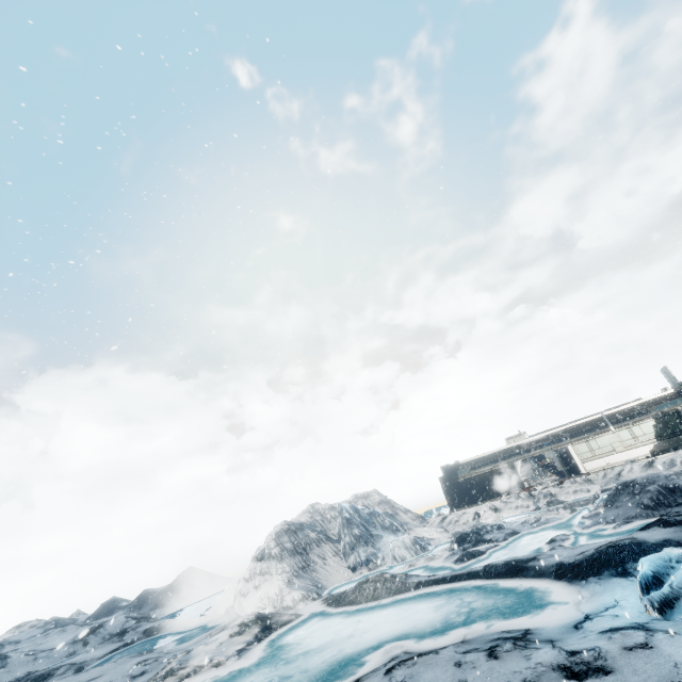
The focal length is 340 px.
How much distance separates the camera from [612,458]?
31359mm

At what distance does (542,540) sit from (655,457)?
15478mm

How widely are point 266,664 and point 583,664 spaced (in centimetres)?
1306

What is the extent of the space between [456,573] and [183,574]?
49.3 meters

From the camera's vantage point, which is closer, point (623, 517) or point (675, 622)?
point (675, 622)

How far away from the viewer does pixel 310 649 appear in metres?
14.7

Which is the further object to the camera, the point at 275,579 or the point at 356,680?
the point at 275,579

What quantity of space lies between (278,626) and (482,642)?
13406 millimetres

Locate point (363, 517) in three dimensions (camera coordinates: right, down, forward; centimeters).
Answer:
(220, 1697, 3281)

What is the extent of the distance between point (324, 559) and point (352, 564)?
2.35 meters

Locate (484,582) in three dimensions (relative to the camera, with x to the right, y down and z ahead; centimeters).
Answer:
(641, 1079, 1525)

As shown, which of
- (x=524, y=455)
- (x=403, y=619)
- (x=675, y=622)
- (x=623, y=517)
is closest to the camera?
(x=675, y=622)

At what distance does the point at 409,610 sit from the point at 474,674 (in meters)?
8.81

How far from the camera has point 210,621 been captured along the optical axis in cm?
2627

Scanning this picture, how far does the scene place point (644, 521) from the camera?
1650cm

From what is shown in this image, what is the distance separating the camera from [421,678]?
8.73 metres

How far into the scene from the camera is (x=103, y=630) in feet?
112

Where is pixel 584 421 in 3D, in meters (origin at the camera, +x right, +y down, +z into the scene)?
(25.42, 8.40, 35.59)

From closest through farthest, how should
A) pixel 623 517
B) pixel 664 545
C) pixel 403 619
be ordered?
pixel 664 545 → pixel 403 619 → pixel 623 517

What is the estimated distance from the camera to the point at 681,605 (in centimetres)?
805

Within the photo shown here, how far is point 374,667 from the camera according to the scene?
1070 centimetres

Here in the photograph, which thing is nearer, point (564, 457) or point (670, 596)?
point (670, 596)

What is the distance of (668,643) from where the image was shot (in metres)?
6.88
